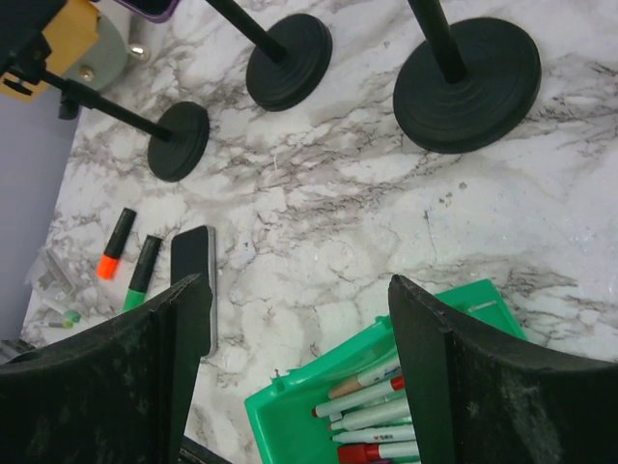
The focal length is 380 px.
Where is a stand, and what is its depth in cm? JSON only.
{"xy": [466, 87], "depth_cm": 28.8}
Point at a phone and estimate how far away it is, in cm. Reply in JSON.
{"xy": [194, 248], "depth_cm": 43.9}
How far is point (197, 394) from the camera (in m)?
0.40
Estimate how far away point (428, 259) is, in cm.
29.6
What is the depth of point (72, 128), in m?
0.78
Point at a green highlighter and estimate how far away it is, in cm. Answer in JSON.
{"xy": [140, 280], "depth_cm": 48.1}
